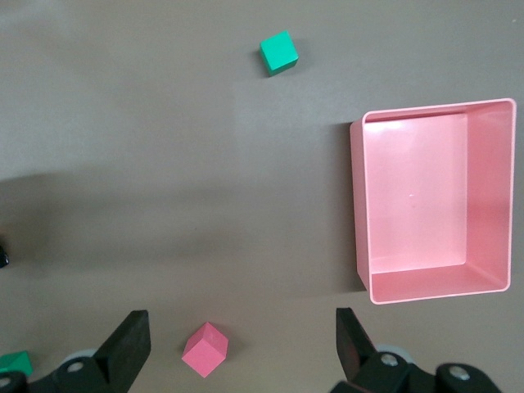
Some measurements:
The real width of the green cube @ <279, 53> is roughly 2.1 inches.
Relative to the camera, the green cube @ <279, 53> sits at a depth of 20.3 inches.
